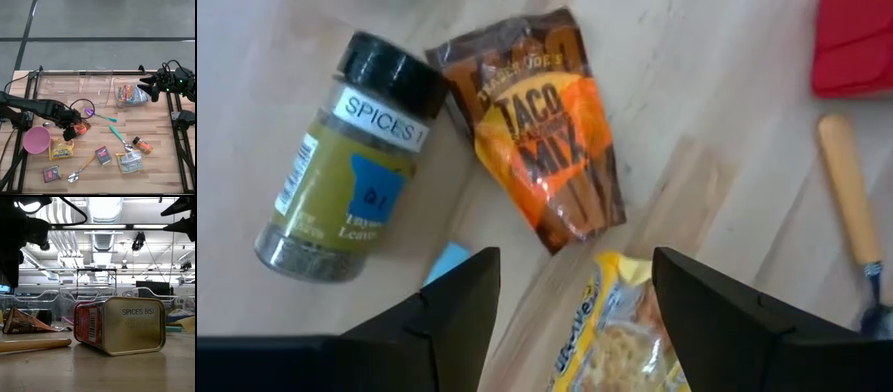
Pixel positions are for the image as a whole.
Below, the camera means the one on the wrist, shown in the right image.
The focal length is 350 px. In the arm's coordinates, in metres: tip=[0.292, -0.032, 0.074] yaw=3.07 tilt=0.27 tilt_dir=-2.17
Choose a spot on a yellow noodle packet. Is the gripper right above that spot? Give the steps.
Yellow noodle packet: at (616, 333)
Going straight down, the gripper lands at: (555, 228)
Offset right in the image ≈ 0.031 m
Offset up in the image ≈ -0.056 m
Image right, in the arm's axes = (cos(yaw), sin(yaw)) = (cos(3.07), sin(3.07)) = (-0.997, 0.072)
Image up, in the arm's axes = (-sin(yaw), cos(yaw)) = (-0.072, -0.997)
Move = offset right × image right + offset up × image up = 0.031 × (-0.997, 0.072) + (-0.056) × (-0.072, -0.997) = (-0.027, 0.058) m
New position = tip + move = (0.292, -0.032) + (-0.027, 0.058) = (0.265, 0.026) m
Length of the move = √((-0.027)² + 0.058²) = 0.064 m
Lined up (within 0.02 m)? 0.064 ≥ 0.02, so no
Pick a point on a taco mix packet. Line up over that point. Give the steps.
Taco mix packet: at (544, 129)
Going straight down, the gripper lands at: (555, 228)
Offset right in the image ≈ -0.002 m
Offset up in the image ≈ 0.046 m
Image right, in the arm's axes = (cos(yaw), sin(yaw)) = (cos(3.07), sin(3.07)) = (-0.997, 0.072)
Image up, in the arm's axes = (-sin(yaw), cos(yaw)) = (-0.072, -0.997)
Move = offset right × image right + offset up × image up = -0.002 × (-0.997, 0.072) + 0.046 × (-0.072, -0.997) = (-0.001, -0.046) m
New position = tip + move = (0.292, -0.032) + (-0.001, -0.046) = (0.291, -0.078) m
Length of the move = √((-0.001)² + (-0.046)²) = 0.046 m
Lined up before moving (within 0.02 m)? 0.046 ≥ 0.02, so no
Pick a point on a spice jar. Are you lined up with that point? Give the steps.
Spice jar: at (343, 155)
Going straight down, the gripper lands at: (555, 228)
Offset right in the image ≈ -0.086 m
Offset up in the image ≈ 0.034 m
Image right, in the arm's axes = (cos(yaw), sin(yaw)) = (cos(3.07), sin(3.07)) = (-0.997, 0.072)
Image up, in the arm's axes = (-sin(yaw), cos(yaw)) = (-0.072, -0.997)
Move = offset right × image right + offset up × image up = -0.086 × (-0.997, 0.072) + 0.034 × (-0.072, -0.997) = (0.083, -0.040) m
New position = tip + move = (0.292, -0.032) + (0.083, -0.040) = (0.375, -0.072) m
Length of the move = √(0.083² + (-0.040)²) = 0.092 m
Lined up (within 0.02 m)? 0.092 ≥ 0.02, so no
